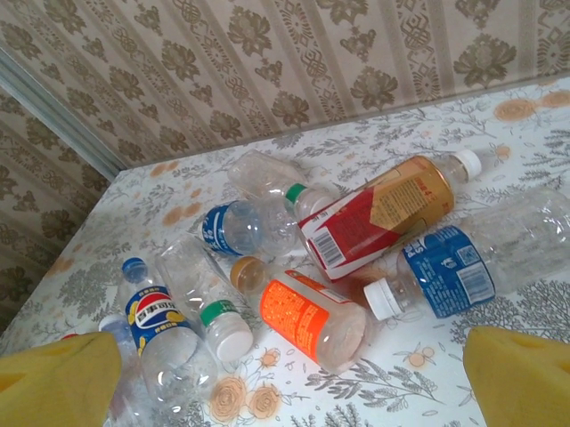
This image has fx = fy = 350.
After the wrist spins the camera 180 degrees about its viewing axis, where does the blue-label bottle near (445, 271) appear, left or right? Left.
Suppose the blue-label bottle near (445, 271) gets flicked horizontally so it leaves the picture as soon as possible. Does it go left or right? Right.
